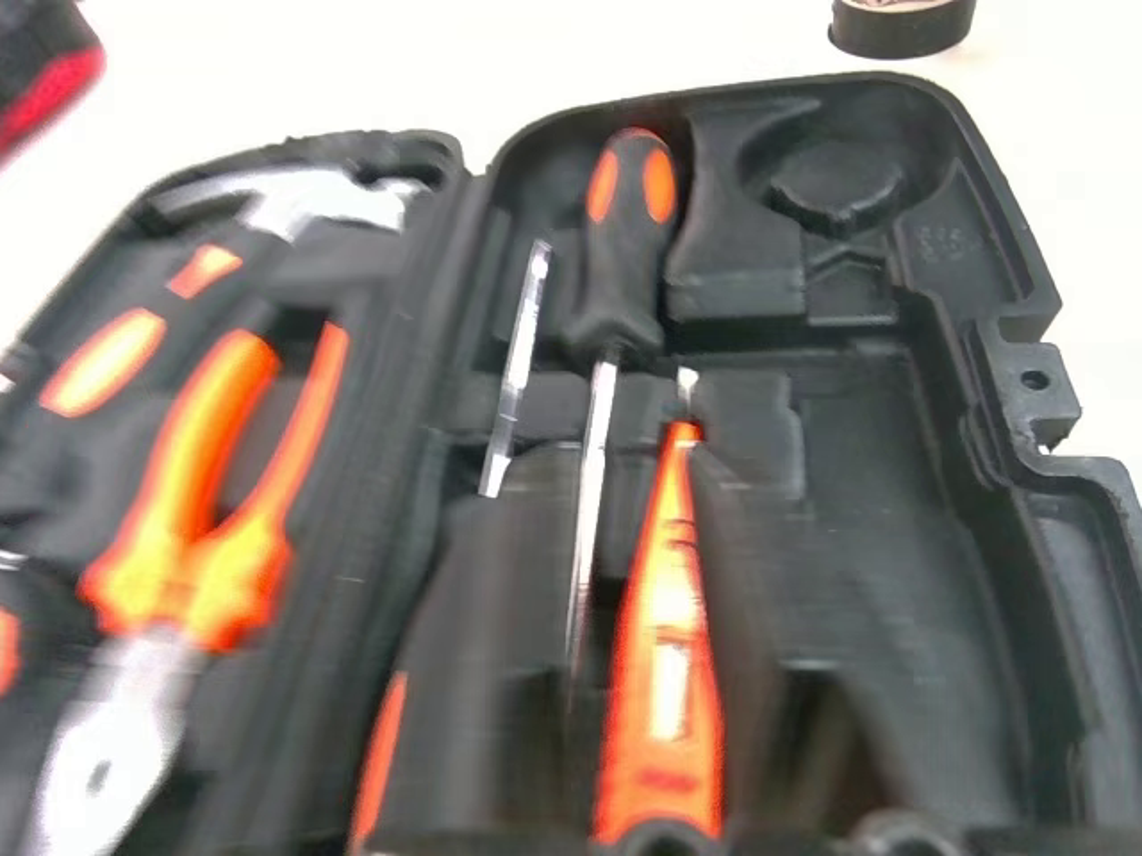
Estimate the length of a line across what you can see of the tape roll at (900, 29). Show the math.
Actual span: about 4.9 cm
Edge pixels: (830, 29), (969, 29)
Span in pixels = 969 - 830 = 139 px
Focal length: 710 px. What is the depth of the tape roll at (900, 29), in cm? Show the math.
Depth = focal length * actual span / span in pixels = 710 * 4.9 / 139 = 25.0 cm
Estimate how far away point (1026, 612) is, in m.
0.122
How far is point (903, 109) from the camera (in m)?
0.200
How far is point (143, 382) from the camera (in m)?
0.182
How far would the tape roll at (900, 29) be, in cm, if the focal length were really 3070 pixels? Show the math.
Depth = focal length * actual span / span in pixels = 3070 * 4.9 / 139 = 108.2 cm
